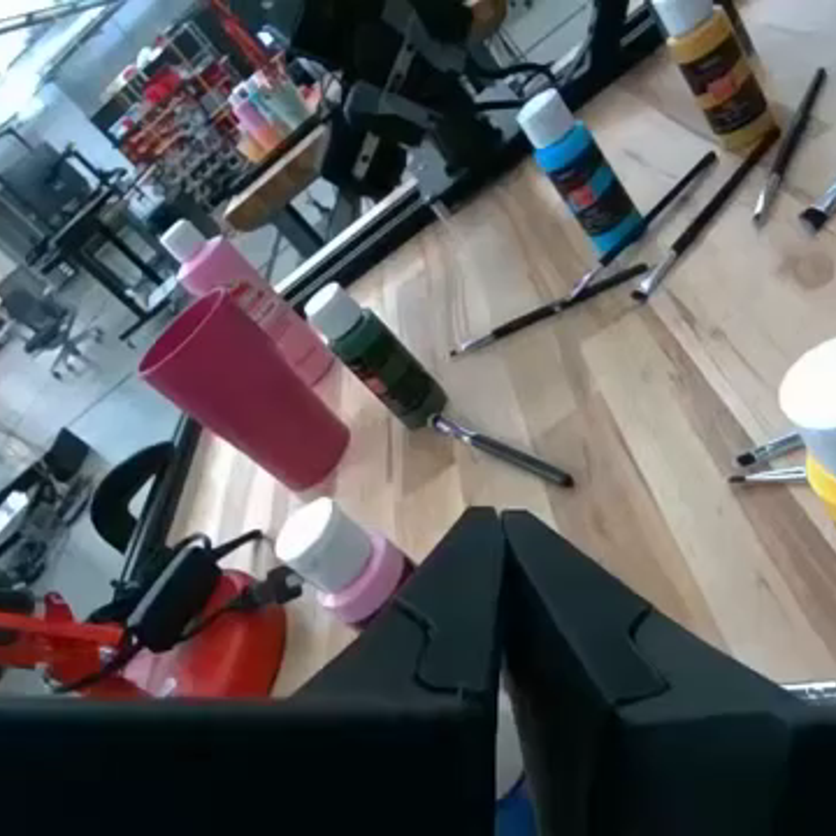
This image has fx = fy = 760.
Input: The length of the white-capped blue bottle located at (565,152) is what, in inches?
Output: ~3.8 inches
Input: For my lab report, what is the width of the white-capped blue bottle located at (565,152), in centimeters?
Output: ~3.2 centimeters
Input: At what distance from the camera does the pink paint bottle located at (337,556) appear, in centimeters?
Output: ~26.6 centimeters
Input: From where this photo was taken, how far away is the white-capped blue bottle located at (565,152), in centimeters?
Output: ~43.3 centimeters
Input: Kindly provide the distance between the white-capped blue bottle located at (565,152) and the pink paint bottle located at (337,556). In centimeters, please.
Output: ~28.4 centimeters
